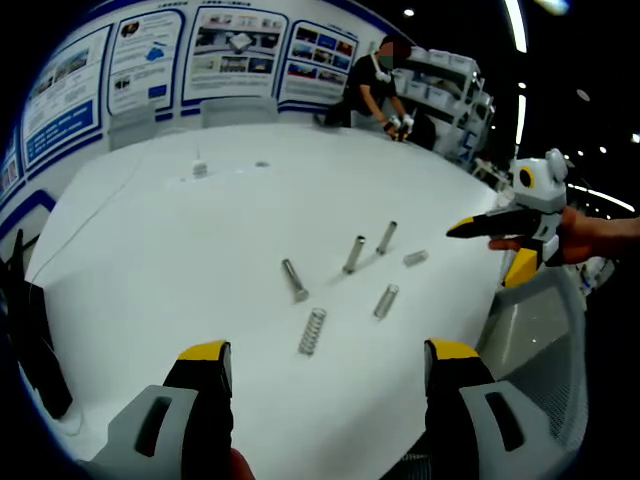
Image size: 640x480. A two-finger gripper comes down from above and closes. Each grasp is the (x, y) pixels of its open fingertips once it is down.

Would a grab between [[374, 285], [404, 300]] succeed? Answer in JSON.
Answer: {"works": true}

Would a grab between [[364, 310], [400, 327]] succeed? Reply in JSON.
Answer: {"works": false, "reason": "slips"}

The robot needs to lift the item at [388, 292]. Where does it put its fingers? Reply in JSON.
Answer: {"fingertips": [[369, 286], [407, 302]]}

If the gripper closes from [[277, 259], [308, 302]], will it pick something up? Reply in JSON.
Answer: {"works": true}

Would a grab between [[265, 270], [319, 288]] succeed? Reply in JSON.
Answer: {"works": false, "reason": "slips"}

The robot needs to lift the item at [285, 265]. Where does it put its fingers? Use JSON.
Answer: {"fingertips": [[281, 255], [305, 308]]}

